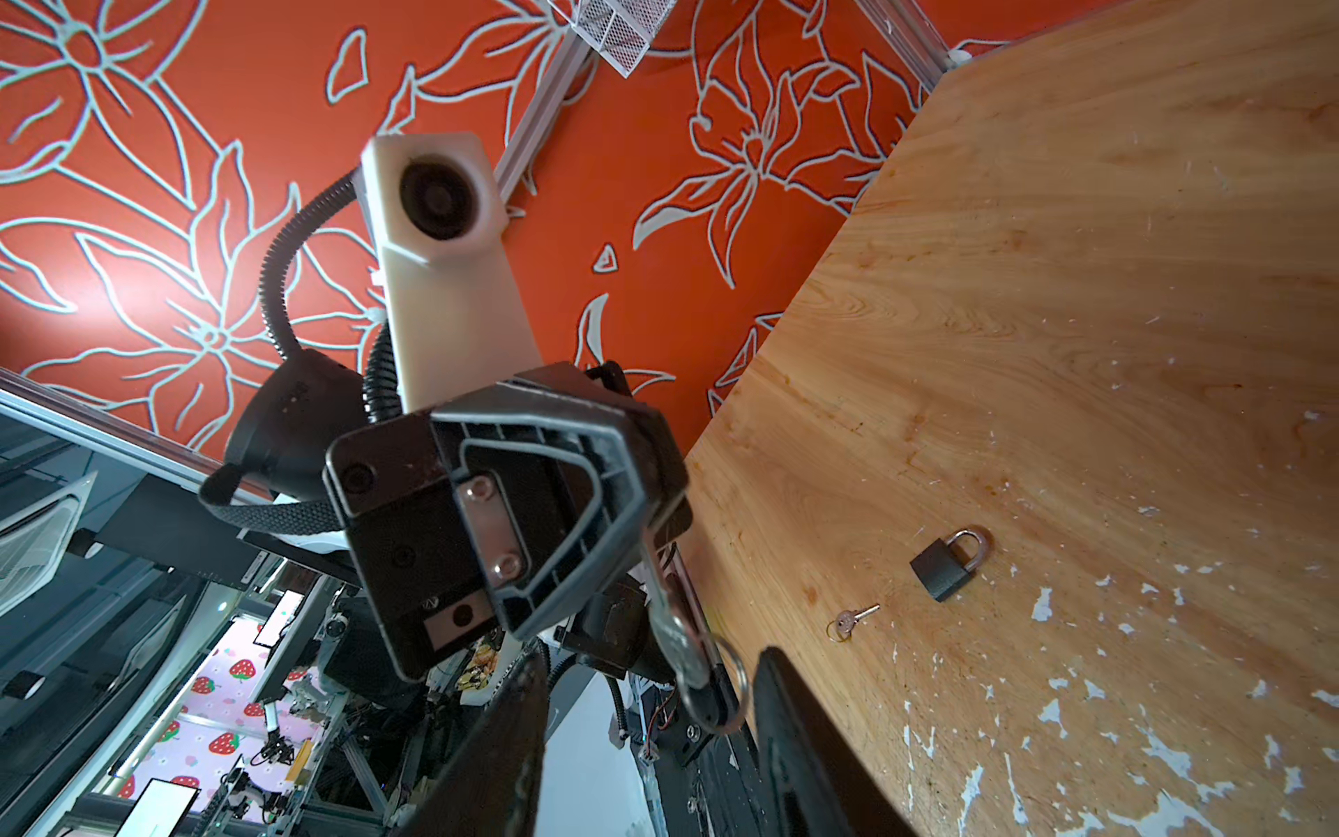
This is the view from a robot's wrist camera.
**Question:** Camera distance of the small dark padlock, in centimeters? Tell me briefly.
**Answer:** 33.3 centimetres.

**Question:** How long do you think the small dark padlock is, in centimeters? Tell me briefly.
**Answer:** Around 5.3 centimetres, longest side.

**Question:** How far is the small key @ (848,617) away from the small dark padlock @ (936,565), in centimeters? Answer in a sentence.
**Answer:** My estimate is 8.6 centimetres.

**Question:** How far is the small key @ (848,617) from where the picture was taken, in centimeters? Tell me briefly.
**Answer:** About 38.3 centimetres.

